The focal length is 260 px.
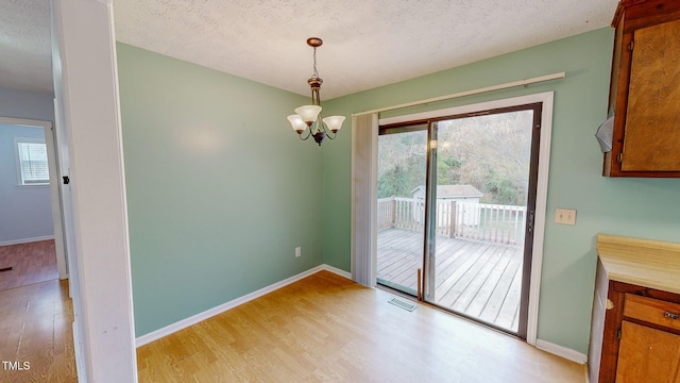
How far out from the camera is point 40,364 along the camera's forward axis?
6.38 feet

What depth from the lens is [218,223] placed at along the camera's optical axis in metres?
2.58

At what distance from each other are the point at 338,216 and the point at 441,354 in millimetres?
1944

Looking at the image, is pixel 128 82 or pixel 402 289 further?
pixel 402 289

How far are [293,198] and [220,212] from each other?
0.94 m

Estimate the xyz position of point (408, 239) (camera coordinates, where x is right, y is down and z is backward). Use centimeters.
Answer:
(84, 60, -315)

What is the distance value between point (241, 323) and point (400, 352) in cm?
147

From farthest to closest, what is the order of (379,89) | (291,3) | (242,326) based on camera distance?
1. (379,89)
2. (242,326)
3. (291,3)

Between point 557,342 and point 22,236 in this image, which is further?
point 22,236

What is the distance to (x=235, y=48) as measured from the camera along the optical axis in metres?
2.05

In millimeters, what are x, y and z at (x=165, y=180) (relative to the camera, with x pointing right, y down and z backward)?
(-1504, -96, -2201)

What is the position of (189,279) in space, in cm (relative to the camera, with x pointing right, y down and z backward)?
(-142, 83, -241)

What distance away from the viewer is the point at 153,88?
6.92 feet

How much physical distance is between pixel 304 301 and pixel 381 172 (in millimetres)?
1740

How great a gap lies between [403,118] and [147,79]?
2.37m

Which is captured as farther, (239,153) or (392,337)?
(239,153)

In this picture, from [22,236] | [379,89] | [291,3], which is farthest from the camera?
[22,236]

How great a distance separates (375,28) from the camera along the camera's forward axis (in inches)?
69.6

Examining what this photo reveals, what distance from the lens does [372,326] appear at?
2396 mm

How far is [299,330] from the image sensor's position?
2.34 m

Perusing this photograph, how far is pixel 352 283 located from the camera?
10.7ft

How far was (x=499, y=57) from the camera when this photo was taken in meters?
2.15

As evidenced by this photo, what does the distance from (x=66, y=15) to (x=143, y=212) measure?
5.22 ft
